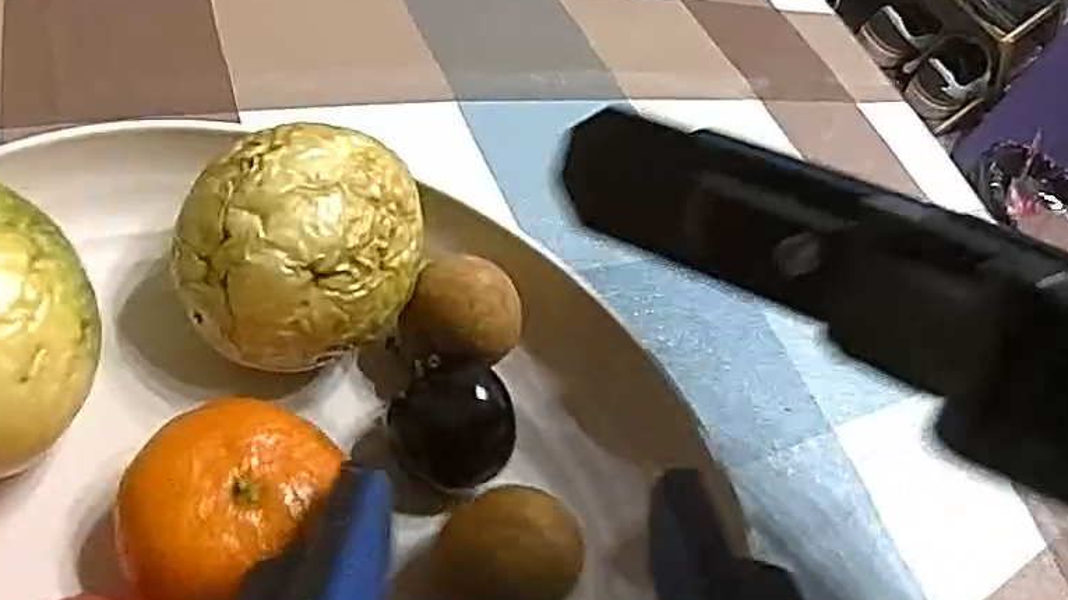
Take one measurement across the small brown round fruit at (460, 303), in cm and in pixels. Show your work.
Real size ≈ 2.1 cm
Edge pixels: (459, 358), (462, 254)
Size in pixels = √((462 - 459)² + (358 - 254)²) = 104 px
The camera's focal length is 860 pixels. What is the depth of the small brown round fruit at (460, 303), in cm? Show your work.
Depth = focal length · real size / size in pixels = 860 · 2.1 / 104 = 17.4 cm
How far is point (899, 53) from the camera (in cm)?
150.4
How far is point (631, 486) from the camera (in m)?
0.175
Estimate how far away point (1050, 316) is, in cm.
7.5
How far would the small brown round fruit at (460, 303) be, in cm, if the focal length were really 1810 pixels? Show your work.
Depth = focal length · real size / size in pixels = 1810 · 2.1 / 104 = 36.5 cm
